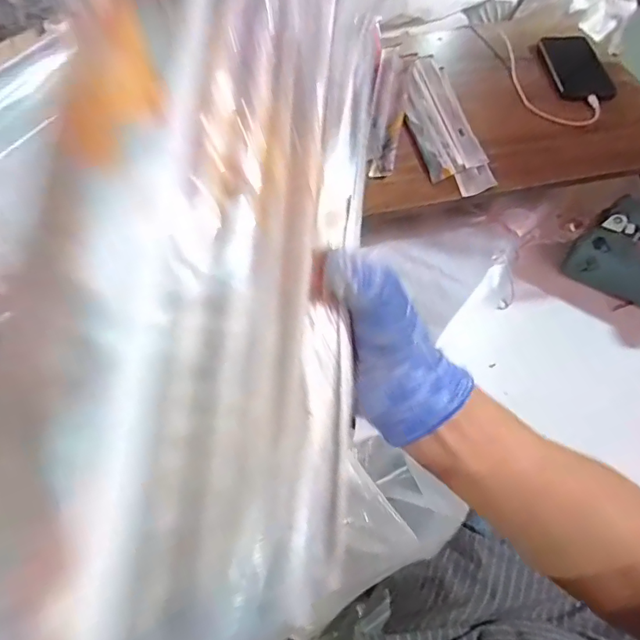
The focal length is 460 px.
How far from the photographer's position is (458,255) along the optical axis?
602 mm

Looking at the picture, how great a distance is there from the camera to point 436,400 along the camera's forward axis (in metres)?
0.23

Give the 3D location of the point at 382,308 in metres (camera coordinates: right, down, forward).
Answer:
(0.029, -0.005, 0.210)

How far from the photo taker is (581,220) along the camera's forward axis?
728 mm

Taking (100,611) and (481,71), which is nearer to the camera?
(100,611)

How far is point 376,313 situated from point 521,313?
0.51 m

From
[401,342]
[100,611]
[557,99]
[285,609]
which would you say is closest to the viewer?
[100,611]

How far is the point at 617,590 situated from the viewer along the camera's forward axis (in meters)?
0.25

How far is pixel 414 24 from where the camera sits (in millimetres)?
1431

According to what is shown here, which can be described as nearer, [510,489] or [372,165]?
[510,489]

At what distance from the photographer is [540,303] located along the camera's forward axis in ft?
2.09

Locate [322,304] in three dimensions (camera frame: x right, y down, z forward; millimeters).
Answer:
(1, -7, 210)

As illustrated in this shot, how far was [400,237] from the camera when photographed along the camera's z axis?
631mm

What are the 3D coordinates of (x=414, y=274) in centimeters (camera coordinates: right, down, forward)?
(12.2, -5.9, 59.2)

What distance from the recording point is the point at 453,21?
57.98 inches

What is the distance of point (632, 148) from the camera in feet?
2.02

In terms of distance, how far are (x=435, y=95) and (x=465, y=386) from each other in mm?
573

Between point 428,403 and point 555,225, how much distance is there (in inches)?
25.92

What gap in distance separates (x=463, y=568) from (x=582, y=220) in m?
0.55

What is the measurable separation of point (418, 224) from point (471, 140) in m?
0.12

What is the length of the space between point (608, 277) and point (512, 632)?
475 mm

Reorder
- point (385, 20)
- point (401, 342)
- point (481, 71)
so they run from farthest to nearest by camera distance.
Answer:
1. point (385, 20)
2. point (481, 71)
3. point (401, 342)

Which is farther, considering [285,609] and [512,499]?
[512,499]
